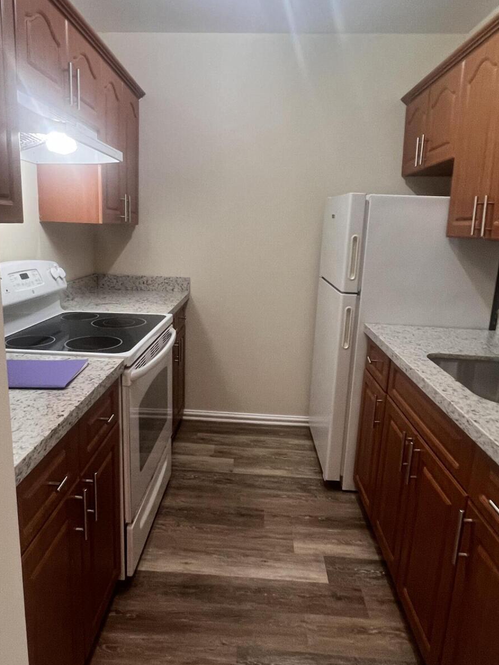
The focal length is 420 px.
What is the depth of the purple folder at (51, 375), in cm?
131.1
